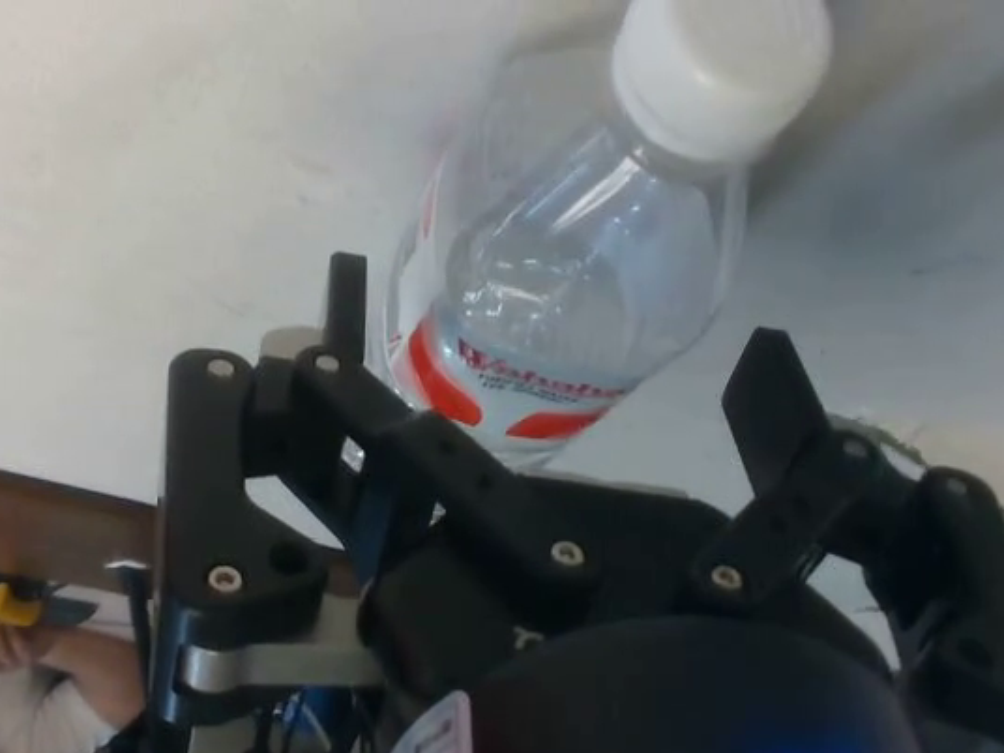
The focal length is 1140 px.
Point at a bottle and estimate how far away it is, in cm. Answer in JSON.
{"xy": [566, 265], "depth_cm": 22.2}
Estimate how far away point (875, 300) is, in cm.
31.9
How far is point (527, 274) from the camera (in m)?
0.223
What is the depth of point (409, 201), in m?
0.300
